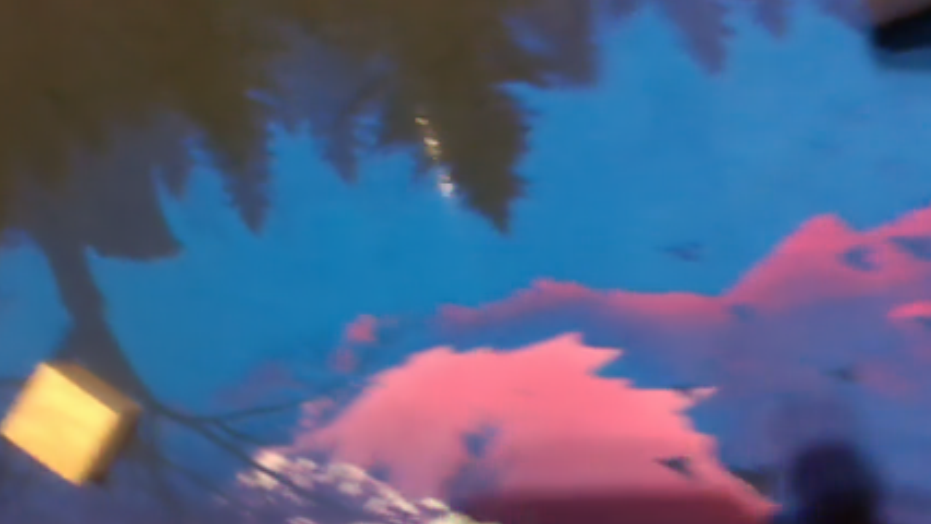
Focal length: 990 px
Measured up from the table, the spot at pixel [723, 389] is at zero centimetres.
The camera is thirty-six centimetres above the table.
